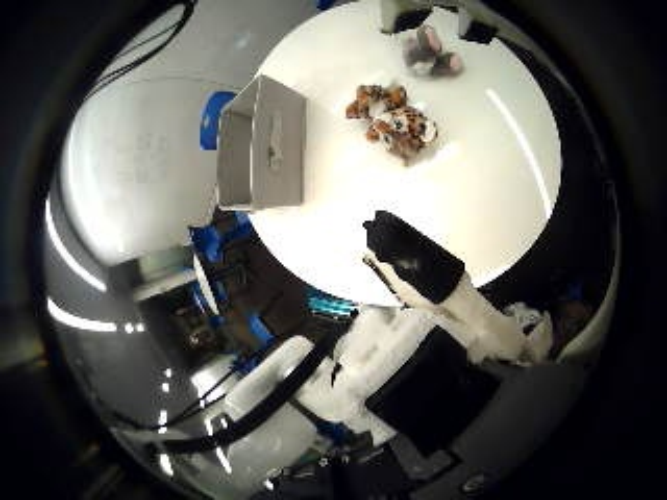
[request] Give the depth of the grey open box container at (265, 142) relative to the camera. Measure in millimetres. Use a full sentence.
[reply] From the viewpoint of this photo, the grey open box container at (265, 142) is 290 mm away.
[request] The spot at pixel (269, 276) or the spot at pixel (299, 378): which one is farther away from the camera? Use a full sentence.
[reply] Comparing the spot at pixel (269, 276) with the spot at pixel (299, 378), the object at greater depth is the spot at pixel (269, 276).
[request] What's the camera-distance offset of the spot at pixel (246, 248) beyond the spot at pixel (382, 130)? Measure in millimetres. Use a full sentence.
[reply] How much farther the spot at pixel (246, 248) is than the spot at pixel (382, 130) from the camera: 2031 mm.
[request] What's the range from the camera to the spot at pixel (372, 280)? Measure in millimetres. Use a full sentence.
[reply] Relative to the camera, the spot at pixel (372, 280) sits at a depth of 369 mm.
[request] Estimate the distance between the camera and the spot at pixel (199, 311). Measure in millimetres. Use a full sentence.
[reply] Measured from the camera, the spot at pixel (199, 311) is 3518 mm away.
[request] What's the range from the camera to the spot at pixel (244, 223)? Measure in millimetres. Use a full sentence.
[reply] In this image, the depth of the spot at pixel (244, 223) is roughly 1254 mm.
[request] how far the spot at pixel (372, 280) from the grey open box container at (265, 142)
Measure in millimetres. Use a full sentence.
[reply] Between the spot at pixel (372, 280) and the grey open box container at (265, 142), the distance is 401 mm.
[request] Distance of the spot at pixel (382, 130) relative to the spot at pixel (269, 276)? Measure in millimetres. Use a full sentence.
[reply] The straight-line distance between the spot at pixel (269, 276) and the spot at pixel (382, 130) is 2146 mm.
